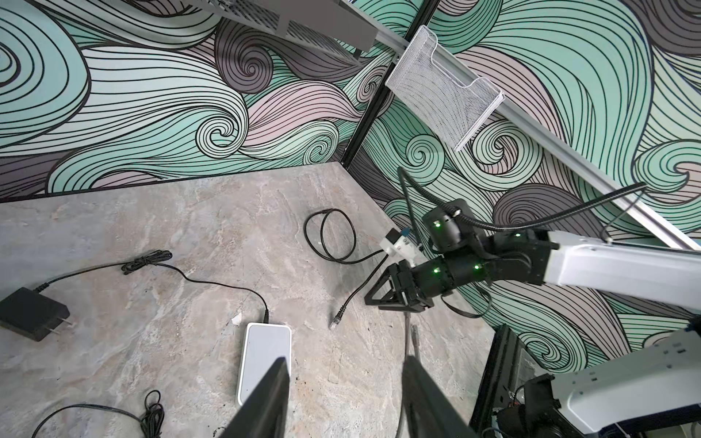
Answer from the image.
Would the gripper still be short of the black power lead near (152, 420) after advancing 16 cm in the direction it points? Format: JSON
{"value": false}

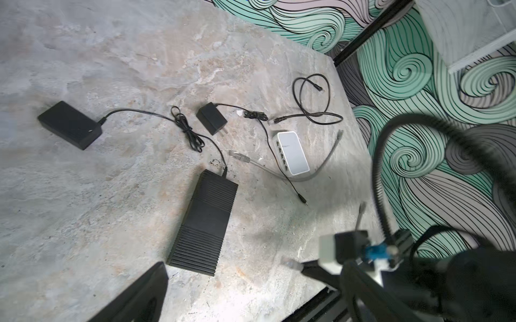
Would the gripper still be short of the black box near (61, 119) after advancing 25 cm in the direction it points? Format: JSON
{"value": false}

